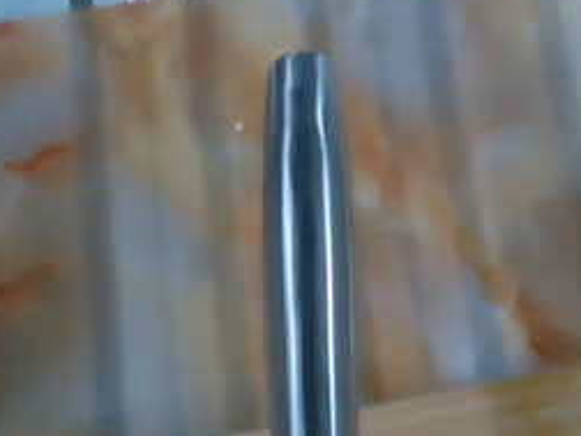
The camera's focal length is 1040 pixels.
Question: Measure the straight-line distance from the point at (307, 144) to the point at (12, 264). In m, please. Just the number.
Answer: 0.200

Question: So how far is the point at (206, 351) from the point at (570, 139) (m)? Just the number.
Answer: 0.139

Question: If you stretched a string from the point at (446, 174) straight to the point at (259, 404), how long would it be (m)? Just the number.
Answer: 0.097

Question: Need depth of the point at (12, 264) from the camera. In m, please. Just the number.
Answer: 0.342

Question: how far away is the point at (446, 174) from the camera in this shot
In m, please. Just the number.
Answer: 0.343

Question: How much distance separates the camera from the point at (139, 287) (m)? Just the number.
Answer: 0.338

Question: I wonder if the point at (307, 144) is further away from the camera than the point at (259, 404).
Answer: no

